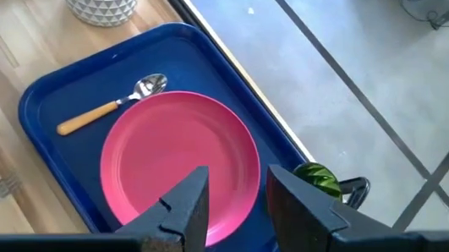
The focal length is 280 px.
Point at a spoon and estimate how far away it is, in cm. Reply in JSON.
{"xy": [150, 85], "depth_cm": 48.1}
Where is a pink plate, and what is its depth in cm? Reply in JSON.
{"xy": [178, 133], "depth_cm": 47.4}
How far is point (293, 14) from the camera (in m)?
1.94
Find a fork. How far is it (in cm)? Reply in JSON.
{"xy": [0, 190], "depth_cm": 38.3}
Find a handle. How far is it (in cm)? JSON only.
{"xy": [90, 116], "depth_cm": 44.1}
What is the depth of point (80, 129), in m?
0.44
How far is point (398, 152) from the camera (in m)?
1.78
